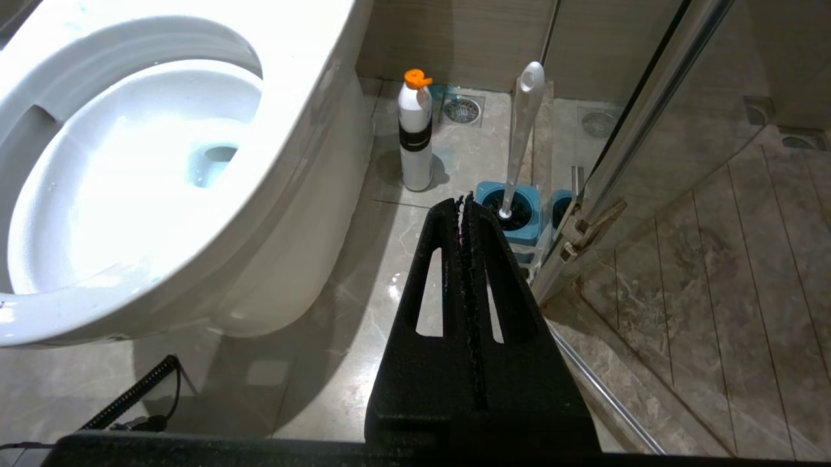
Operator: Quick one: is the cleaner bottle under 3 centimetres wide? (yes/no)
Robot: No.
Operator: How far back from the lens is the cleaner bottle? Report lengths in centimeters.
Robot: 72.1 centimetres.
